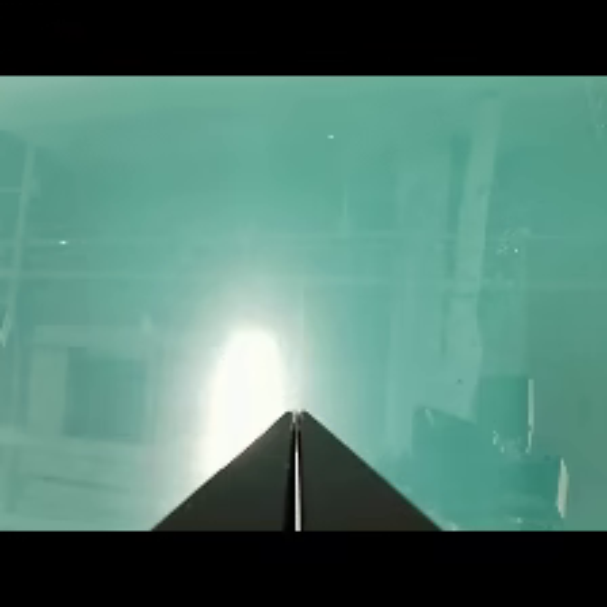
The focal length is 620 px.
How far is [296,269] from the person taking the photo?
0.303m

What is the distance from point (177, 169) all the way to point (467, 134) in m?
0.145

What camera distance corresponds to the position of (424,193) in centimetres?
28.7

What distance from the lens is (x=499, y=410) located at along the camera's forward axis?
0.875 feet

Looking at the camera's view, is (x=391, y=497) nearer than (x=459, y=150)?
Yes

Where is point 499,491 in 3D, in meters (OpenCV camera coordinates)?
(0.100, 0.066, 0.263)

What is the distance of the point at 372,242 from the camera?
29.2cm

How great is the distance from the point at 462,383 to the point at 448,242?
2.52 inches

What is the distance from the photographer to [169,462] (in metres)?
0.313

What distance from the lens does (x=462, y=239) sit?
0.917 feet

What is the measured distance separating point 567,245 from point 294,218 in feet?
0.404

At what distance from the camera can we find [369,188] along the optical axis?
11.63 inches

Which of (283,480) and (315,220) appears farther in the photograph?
(315,220)

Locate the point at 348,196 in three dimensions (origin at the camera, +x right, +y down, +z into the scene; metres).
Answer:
(0.041, -0.068, 0.298)

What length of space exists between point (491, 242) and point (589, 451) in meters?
0.096

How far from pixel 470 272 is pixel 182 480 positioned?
0.169 meters

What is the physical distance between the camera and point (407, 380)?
281 millimetres

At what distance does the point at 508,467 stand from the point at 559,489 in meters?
0.021

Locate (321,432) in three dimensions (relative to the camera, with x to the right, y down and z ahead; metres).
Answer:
(0.014, 0.023, 0.153)

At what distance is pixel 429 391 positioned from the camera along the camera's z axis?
0.277 meters

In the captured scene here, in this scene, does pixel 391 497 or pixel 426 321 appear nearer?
pixel 391 497
